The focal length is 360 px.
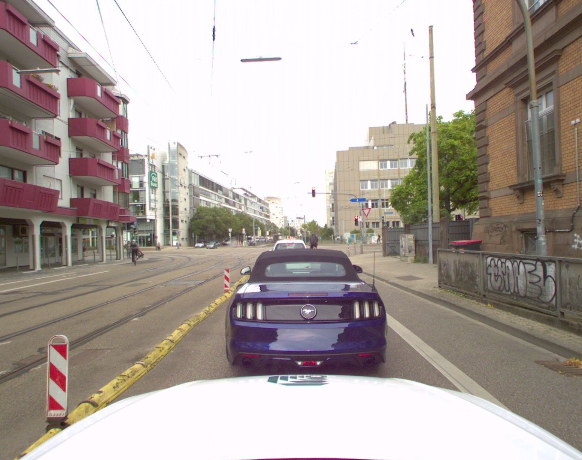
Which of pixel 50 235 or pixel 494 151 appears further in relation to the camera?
pixel 50 235

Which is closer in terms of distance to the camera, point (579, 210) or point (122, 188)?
point (579, 210)

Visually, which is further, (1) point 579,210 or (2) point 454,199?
(2) point 454,199

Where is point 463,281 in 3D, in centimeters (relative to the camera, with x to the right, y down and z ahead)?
(393, 117, 824)

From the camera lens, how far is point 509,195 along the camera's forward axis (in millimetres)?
10970

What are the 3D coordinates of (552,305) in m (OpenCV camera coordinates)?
(4.01, 1.15, 5.53)

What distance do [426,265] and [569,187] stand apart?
7.36 metres

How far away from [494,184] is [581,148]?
3367 mm

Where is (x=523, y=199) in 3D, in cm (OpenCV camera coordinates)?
(654, -84, 1022)

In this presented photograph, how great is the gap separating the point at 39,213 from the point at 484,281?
953 inches

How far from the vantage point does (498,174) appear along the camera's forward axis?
11.5 meters

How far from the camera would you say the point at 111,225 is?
101 ft

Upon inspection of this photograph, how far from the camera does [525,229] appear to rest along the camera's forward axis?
988cm

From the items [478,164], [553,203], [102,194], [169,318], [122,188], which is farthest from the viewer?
[122,188]

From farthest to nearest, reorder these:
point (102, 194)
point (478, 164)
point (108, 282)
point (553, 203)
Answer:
point (102, 194) → point (108, 282) → point (478, 164) → point (553, 203)

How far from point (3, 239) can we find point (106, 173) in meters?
7.78

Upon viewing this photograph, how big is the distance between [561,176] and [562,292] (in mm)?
4761

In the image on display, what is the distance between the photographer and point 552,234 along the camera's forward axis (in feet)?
29.2

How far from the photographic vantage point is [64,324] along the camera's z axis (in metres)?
6.86

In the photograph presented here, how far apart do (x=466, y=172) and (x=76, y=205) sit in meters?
26.5

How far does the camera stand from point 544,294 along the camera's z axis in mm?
5699

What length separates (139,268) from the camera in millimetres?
21367

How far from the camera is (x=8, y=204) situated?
1791 cm
